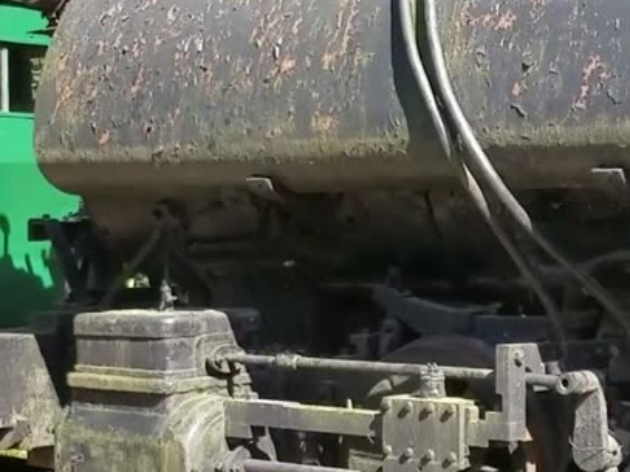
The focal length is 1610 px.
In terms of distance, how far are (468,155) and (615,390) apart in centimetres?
96

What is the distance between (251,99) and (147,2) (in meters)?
0.84

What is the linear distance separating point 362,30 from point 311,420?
138 centimetres

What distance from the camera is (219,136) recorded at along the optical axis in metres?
6.13

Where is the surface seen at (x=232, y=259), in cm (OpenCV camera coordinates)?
(-33, 10, 672)

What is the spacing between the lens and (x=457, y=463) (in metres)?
5.23

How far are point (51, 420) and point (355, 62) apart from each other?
2607mm

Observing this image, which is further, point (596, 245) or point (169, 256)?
point (169, 256)

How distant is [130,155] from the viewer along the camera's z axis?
648cm

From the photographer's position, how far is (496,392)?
5.38m

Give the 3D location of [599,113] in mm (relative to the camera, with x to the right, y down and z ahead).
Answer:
(886, -382, 4988)

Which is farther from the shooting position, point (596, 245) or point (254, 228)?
point (254, 228)

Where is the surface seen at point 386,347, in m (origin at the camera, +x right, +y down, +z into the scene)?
(0.27, 0.42, 6.02)

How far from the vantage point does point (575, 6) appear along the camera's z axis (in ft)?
16.7

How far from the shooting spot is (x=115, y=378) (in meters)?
6.19

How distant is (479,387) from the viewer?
5543mm

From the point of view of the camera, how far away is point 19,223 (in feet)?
30.2

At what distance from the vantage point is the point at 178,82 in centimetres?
629

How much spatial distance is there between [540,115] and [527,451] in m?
1.15

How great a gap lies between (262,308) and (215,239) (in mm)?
346
